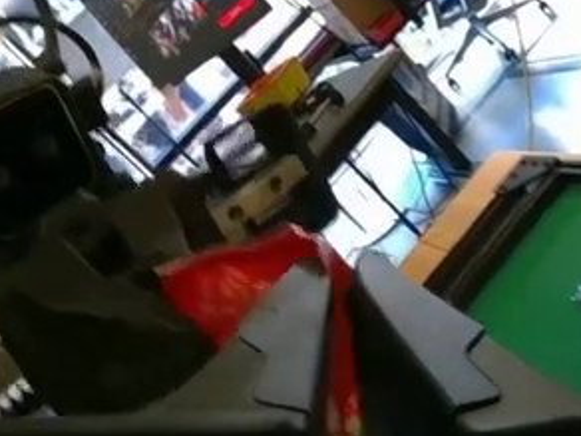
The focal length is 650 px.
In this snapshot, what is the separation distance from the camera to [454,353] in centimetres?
7.0

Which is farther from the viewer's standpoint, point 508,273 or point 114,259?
point 508,273

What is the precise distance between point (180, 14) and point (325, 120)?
34.7cm

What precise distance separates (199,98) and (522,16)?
5.933 feet

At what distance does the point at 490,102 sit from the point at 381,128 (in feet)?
1.864

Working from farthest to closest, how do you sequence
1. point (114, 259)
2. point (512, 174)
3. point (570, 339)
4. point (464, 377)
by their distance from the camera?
point (512, 174) > point (570, 339) > point (114, 259) > point (464, 377)

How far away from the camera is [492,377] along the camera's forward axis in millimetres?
65

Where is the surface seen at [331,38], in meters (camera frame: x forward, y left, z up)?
(2.730, -0.176, 0.773)

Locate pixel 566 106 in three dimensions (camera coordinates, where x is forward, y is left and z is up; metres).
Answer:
(2.665, -1.148, 0.467)

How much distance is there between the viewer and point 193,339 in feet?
0.493

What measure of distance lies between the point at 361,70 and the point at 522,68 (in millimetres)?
2431

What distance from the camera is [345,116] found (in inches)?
40.82

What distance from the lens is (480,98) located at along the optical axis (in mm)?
3384

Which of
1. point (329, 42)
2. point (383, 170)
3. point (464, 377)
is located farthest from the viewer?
point (383, 170)

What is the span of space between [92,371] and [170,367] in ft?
0.115

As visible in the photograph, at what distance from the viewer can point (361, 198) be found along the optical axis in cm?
324.6

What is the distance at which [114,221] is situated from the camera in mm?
210

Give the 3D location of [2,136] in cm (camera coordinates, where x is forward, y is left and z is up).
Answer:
(21.4, 9.7, 2.8)

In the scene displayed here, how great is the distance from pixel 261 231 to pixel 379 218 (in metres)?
2.847

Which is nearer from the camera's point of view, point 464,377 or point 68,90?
point 464,377

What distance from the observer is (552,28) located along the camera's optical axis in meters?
3.308

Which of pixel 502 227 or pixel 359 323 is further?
pixel 502 227

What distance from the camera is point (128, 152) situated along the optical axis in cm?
335.5
